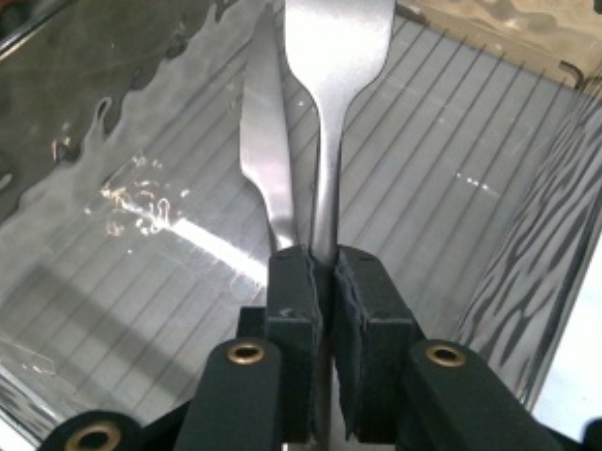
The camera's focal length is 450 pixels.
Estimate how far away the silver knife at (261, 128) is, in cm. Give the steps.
Real size: about 1.9 cm
Edge pixels: (241, 130), (284, 126)
Size in the image = sqrt((284 - 241)^2 + (130 - 126)^2) = 43 px
Distance from the camera = focal length * real size / size in the image = 450 * 1.9 / 43 = 19.9 cm
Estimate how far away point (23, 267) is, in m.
0.17
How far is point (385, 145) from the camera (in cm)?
19.9
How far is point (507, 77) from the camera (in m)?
0.21
